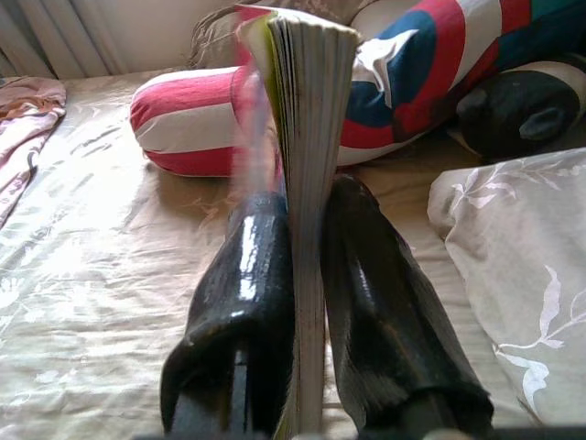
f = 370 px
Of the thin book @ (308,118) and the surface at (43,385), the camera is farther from the surface at (43,385).
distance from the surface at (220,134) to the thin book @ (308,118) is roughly 596 millimeters
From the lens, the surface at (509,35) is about 589 millimeters away.
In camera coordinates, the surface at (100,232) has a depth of 668 millimeters.
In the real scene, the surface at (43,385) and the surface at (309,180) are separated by 532 millimeters, point to point.
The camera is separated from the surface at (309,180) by 77 millimeters.
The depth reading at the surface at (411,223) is 595 millimeters.
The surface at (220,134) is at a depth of 641 millimeters.
